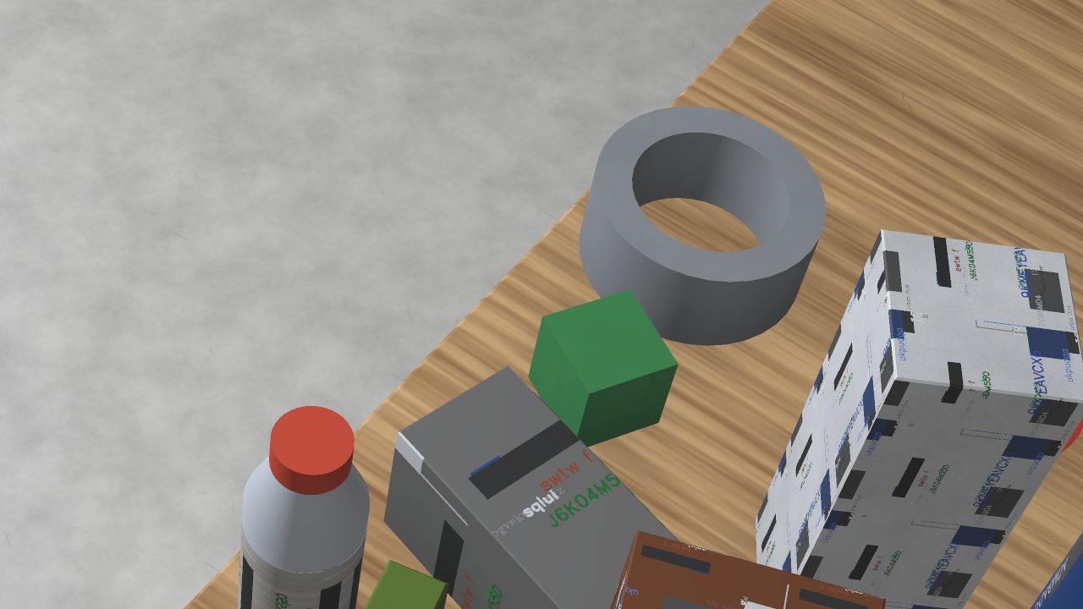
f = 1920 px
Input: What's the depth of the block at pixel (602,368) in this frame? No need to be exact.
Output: 84 cm or so.
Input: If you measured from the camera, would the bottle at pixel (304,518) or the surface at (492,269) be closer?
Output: the bottle at pixel (304,518)
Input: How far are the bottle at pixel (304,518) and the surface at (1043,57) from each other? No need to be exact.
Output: roughly 57 cm
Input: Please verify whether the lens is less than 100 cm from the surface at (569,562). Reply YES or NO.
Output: YES
